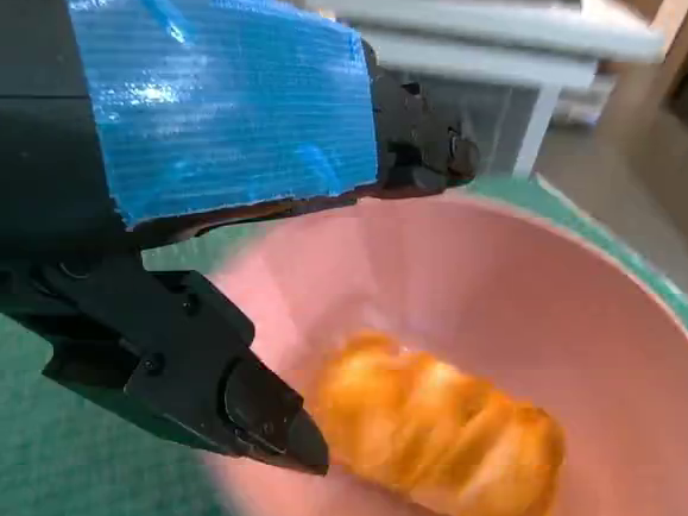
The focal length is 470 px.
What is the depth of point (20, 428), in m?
0.217
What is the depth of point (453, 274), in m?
0.259
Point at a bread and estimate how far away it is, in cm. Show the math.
Position in the image: (421, 428)
Edges: (407, 497), (468, 376)
Apparent size = √((468 − 407)² + (497 − 376)²) = 136 px
True size ≈ 5.3 cm
Depth = focal length × true size / apparent size = 470 × 5.3 / 136 = 18.3 cm
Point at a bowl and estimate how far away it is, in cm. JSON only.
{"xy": [473, 279], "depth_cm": 25.8}
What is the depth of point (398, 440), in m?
0.178
